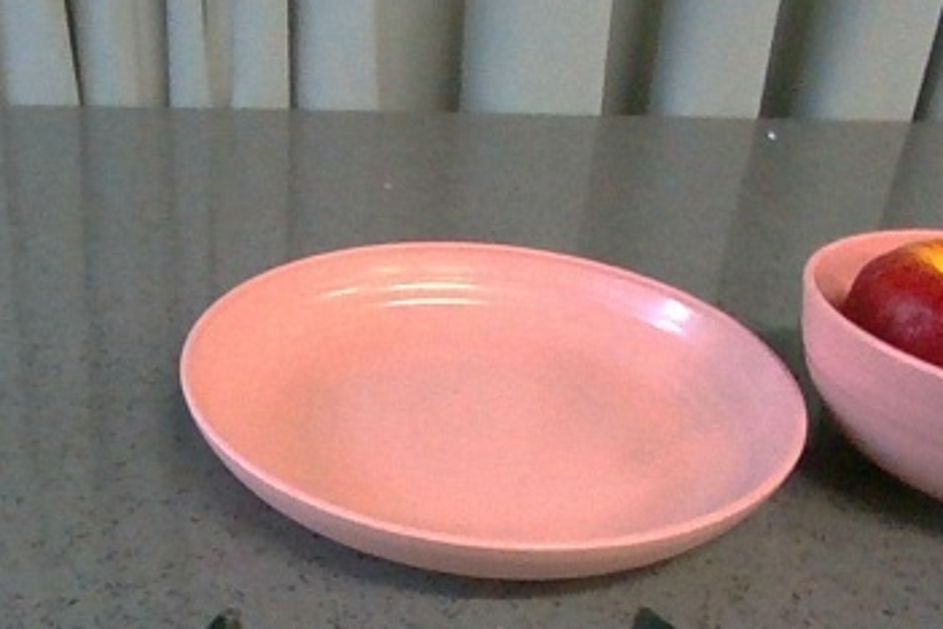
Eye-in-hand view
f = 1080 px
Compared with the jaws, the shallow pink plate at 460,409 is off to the right.
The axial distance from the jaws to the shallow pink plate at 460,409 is 0.24 metres.
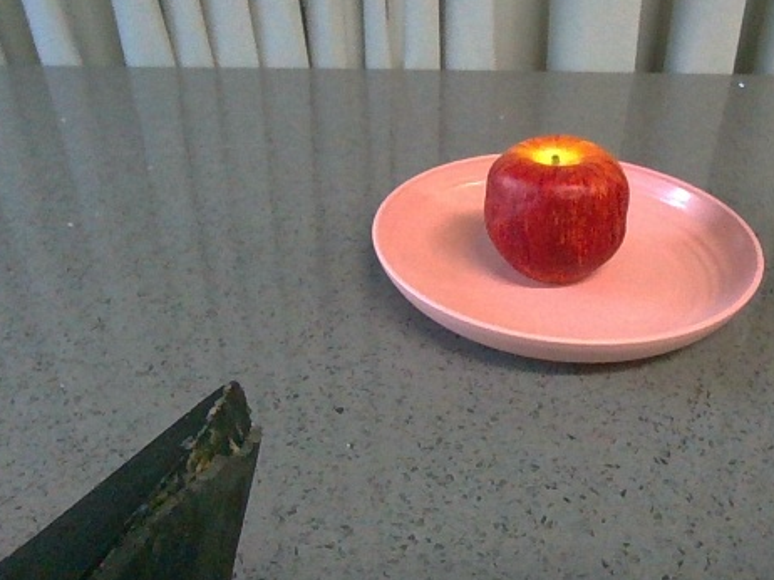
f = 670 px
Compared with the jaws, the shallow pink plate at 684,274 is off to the right.
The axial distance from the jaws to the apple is 0.20 metres.
